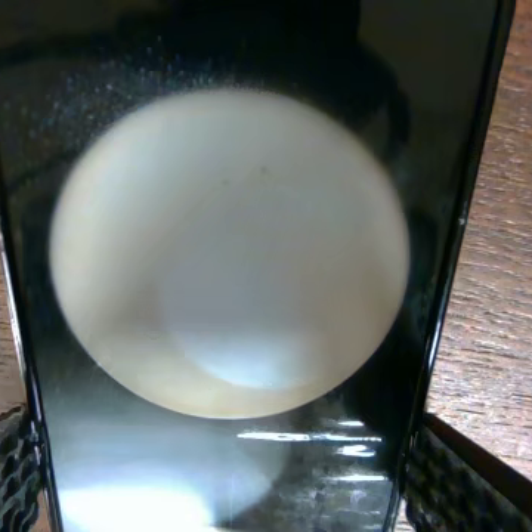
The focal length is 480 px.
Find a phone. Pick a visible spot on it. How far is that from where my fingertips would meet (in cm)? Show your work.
Where the fingertips would meet: at (228, 436), depth ≈ 9.5 cm
Phone: at (390, 61), depth ≈ 7.0 cm
Forward = object depth - fingertip depth = 7.0 - 9.5 = -2.5 cm
Right of the fingertips ≈ 2.4 cm
Down from the fingertips ≈ -6.4 cm
Total distance = sqrt(forward^2 + right^2 + down^2) = sqrt((-2.5)^2 + 2.4^2 + (-6.4)^2) = 7.3 cm
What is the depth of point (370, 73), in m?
0.071
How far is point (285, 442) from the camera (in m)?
0.095
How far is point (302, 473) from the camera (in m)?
0.098
